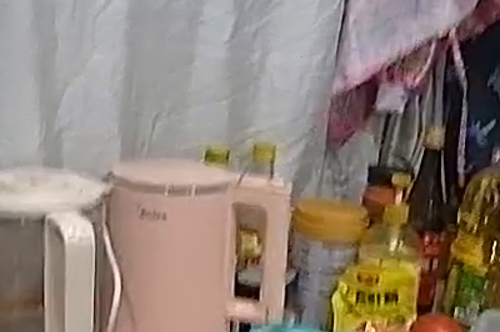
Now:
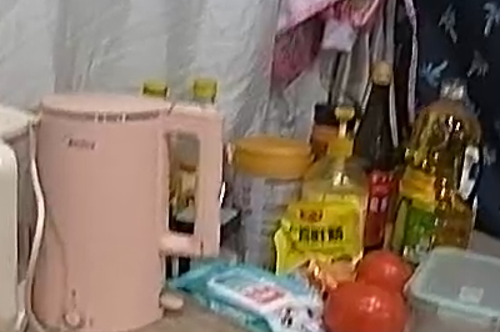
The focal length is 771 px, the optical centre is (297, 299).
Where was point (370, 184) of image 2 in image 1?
[423, 245]
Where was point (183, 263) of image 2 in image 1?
[244, 326]
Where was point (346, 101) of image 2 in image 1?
[399, 163]
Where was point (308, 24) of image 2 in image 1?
[362, 87]
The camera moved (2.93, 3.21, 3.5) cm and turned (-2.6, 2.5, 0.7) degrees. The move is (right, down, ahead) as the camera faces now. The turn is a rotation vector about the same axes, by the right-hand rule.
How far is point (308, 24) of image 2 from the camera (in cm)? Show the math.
Same point in image 1: (362, 87)
Lens distortion: too large to triangulate
Depth by eye ≈ 113.3 cm
